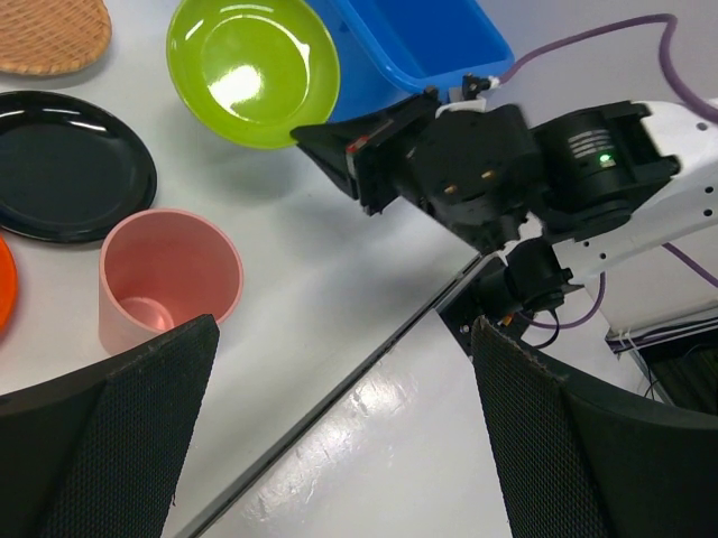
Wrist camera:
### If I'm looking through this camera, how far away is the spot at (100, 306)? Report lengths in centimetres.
28.3 centimetres

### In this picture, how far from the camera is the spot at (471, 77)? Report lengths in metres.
0.401 metres

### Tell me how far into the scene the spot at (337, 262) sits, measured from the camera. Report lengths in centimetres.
52.0 centimetres

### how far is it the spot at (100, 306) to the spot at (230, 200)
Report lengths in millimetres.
214 millimetres

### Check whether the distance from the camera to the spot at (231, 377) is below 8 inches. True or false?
false

